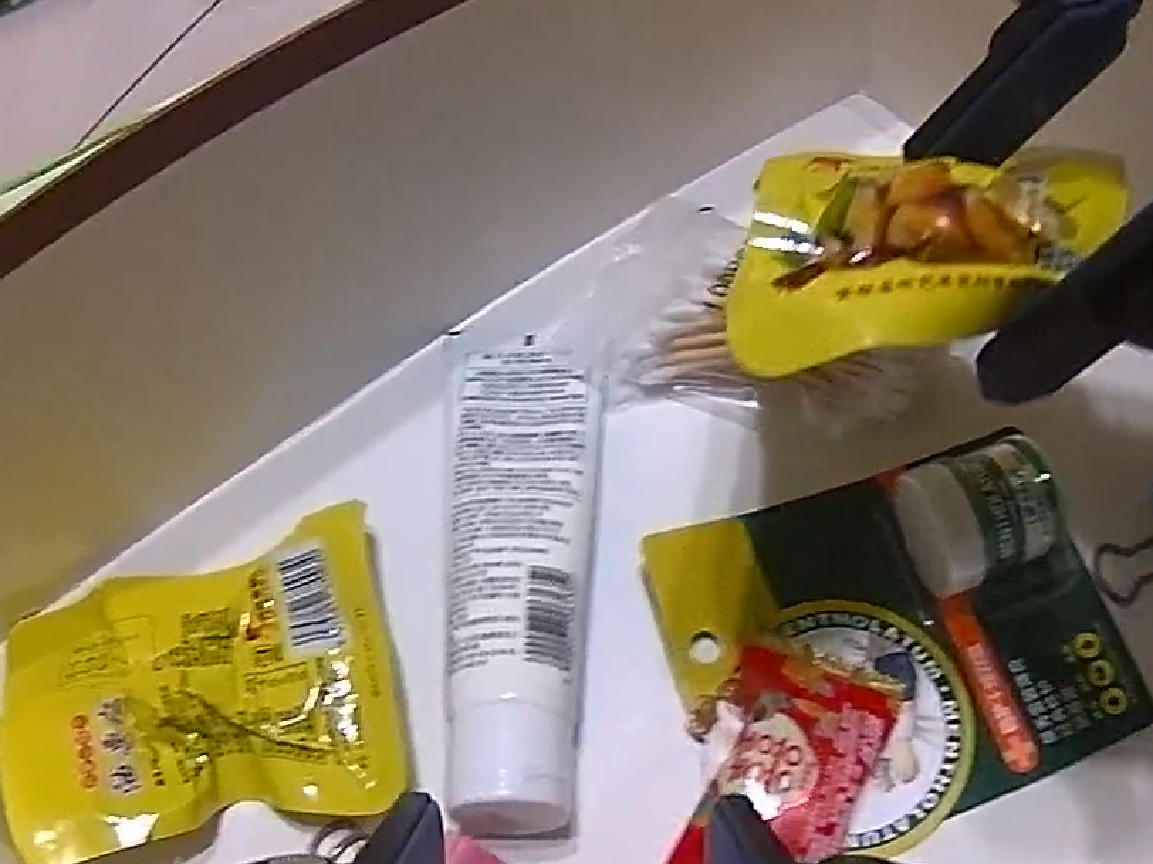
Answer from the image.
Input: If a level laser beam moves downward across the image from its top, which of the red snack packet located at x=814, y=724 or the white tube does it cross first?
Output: the white tube
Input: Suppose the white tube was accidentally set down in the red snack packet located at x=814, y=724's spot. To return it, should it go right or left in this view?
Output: left
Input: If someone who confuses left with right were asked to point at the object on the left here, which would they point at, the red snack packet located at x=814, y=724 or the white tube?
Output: the red snack packet
